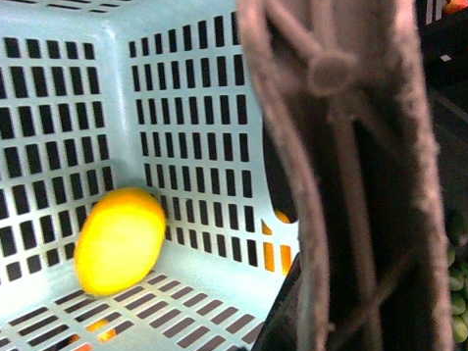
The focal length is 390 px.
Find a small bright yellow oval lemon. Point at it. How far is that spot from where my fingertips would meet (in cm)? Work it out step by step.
Where the fingertips would meet: pixel (321, 253), depth ≈ 10.2 cm
Small bright yellow oval lemon: pixel (120, 239), depth ≈ 28.8 cm
Ahead = object depth - fingertip depth = 28.8 - 10.2 = 18.6 cm
Right of the fingertips ≈ -13.0 cm
Down from the fingertips ≈ 2.4 cm
Distance = √(ahead² + right² + down²) = √(18.6² + (-13.0)² + 2.4²) = 22.8 cm
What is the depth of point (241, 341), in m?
0.254
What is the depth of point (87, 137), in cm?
30.6
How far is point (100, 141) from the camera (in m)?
0.314
